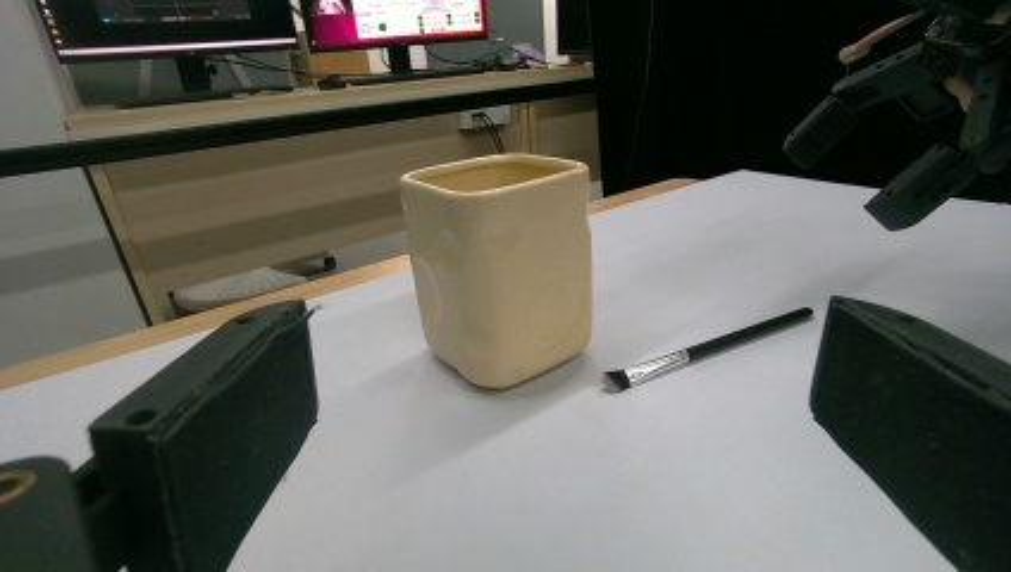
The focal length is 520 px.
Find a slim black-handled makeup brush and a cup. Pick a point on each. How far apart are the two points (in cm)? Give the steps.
Slim black-handled makeup brush: at (633, 375), depth ≈ 27.7 cm
Cup: at (497, 220), depth ≈ 23.5 cm
Gap in the image plane ≈ 10.6 cm
Depth gap = 27.7 - 23.5 = 4.2 cm
Total distance = √(gap in the image plane² + depth gap²) = √(10.6² + 4.2²) = 11.4 cm
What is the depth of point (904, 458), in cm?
7.1
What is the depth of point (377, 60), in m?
1.868
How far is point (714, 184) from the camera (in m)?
0.636
